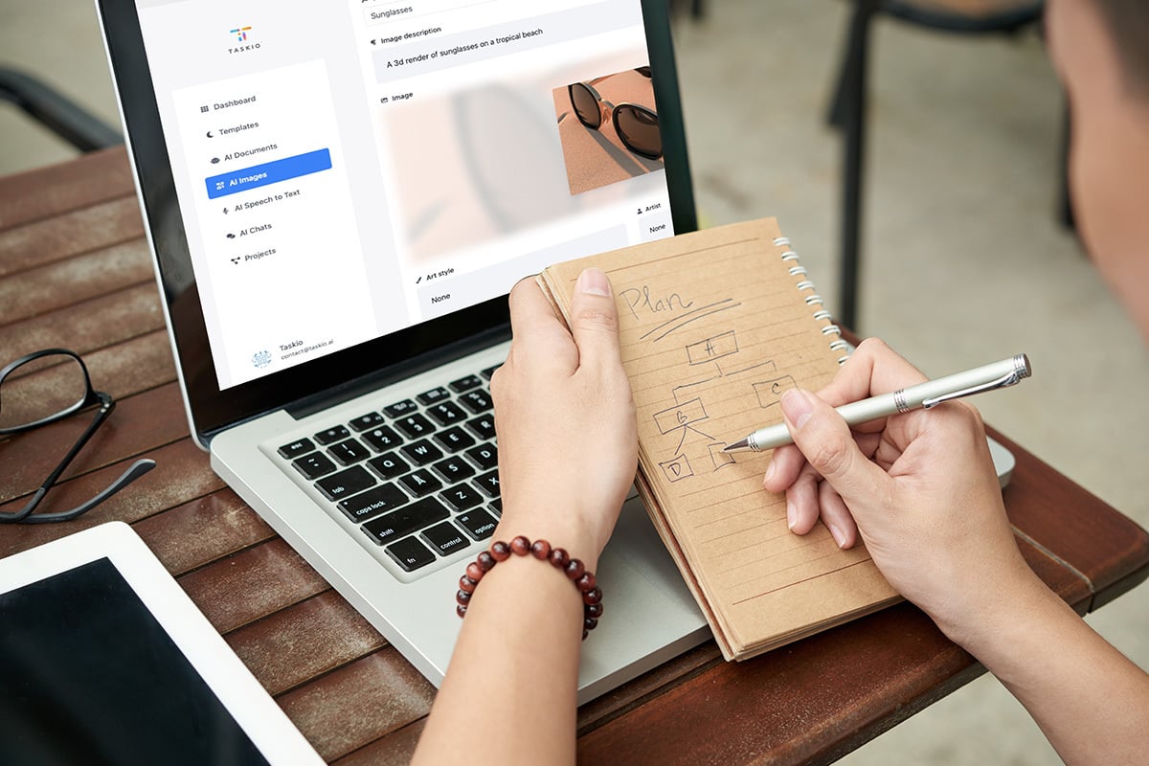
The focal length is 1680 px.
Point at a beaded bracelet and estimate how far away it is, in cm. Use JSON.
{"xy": [541, 554], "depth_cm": 71.0}
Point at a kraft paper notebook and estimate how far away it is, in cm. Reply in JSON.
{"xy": [713, 401], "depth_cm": 78.9}
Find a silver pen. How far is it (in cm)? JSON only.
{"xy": [906, 399], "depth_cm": 76.7}
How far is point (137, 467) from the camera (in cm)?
85.2
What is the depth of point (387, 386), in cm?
88.4
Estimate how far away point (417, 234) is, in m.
0.868
